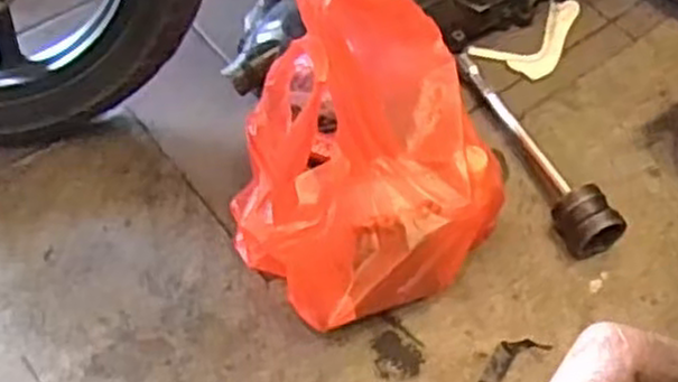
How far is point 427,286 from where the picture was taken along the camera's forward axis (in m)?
0.754

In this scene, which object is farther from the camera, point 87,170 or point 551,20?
point 551,20

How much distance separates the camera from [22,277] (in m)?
0.796

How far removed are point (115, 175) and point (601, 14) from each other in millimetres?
603

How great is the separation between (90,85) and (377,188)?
1.037 ft

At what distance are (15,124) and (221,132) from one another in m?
0.212

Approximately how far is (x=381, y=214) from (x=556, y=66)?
35.2 cm

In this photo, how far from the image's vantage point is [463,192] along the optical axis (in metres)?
0.733

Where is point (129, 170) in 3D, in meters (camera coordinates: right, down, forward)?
(-0.217, -0.021, 0.865)

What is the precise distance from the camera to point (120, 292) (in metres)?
0.791

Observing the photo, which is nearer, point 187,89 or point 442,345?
point 442,345

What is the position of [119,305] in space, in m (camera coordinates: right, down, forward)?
(-0.206, 0.107, 0.785)

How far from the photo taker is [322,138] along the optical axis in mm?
705

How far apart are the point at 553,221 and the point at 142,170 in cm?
41.9

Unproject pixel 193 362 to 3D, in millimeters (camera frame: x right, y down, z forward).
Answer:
(-131, 154, 753)

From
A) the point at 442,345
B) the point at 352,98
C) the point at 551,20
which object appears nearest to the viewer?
the point at 352,98

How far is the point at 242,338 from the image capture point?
2.506 ft

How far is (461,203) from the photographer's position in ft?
2.389

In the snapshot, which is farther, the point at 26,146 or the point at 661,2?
the point at 661,2

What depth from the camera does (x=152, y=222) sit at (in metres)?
0.831

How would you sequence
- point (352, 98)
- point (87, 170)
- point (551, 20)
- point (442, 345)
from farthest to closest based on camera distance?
point (551, 20) > point (87, 170) > point (442, 345) > point (352, 98)

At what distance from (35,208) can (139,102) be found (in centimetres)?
16.3

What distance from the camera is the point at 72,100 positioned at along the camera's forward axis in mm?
845
